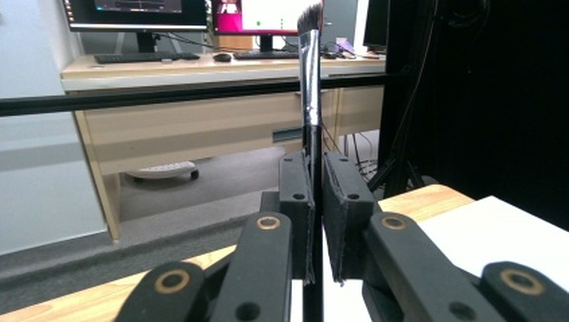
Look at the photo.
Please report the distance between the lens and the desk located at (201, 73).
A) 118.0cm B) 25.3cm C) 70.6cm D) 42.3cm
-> A
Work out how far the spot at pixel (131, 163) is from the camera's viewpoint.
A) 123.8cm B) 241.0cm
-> A
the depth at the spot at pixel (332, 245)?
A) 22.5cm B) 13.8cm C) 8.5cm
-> C
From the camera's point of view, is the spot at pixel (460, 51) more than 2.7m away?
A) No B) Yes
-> A
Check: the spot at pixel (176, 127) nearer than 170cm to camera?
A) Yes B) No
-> A
